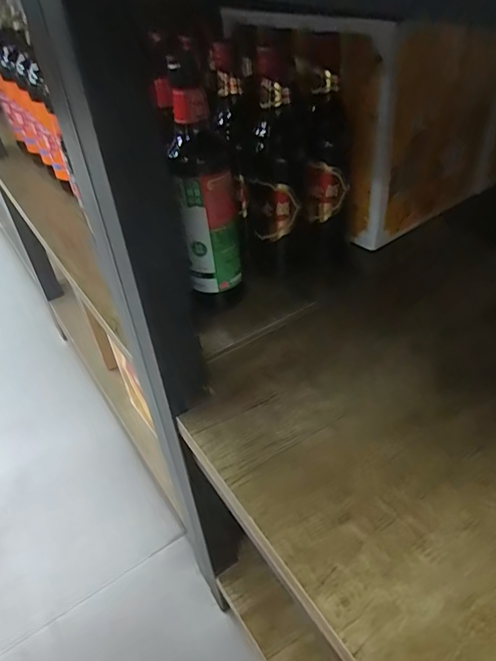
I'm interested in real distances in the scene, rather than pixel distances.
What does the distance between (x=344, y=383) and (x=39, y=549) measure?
717mm

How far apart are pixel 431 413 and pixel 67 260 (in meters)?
0.725

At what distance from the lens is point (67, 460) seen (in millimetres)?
1056

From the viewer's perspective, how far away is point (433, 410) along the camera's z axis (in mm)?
401

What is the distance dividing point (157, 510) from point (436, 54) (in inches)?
31.82

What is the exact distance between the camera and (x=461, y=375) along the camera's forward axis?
0.423m

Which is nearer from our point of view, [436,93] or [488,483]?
[488,483]

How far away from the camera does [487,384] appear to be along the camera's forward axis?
41.5 cm

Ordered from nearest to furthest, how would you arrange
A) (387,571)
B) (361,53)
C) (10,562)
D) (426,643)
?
(426,643), (387,571), (361,53), (10,562)

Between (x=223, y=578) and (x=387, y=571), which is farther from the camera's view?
(x=223, y=578)

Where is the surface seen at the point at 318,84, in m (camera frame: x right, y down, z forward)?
(0.072, -0.254, 0.486)

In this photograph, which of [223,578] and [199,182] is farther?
[223,578]

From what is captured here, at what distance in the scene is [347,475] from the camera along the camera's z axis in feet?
1.194

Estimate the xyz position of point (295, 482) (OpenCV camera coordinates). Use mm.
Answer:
(36, 118, 364)

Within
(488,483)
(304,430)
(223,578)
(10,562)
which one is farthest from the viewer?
(10,562)

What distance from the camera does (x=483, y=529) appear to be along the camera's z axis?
0.329 meters

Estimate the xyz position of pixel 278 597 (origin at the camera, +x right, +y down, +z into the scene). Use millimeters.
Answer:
(41, 355, 627)

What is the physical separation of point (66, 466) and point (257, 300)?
0.717 meters

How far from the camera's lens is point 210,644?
711 mm

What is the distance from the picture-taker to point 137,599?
765 mm

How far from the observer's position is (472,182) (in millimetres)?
656

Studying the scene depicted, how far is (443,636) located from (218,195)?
382 mm

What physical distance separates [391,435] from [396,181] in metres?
0.309
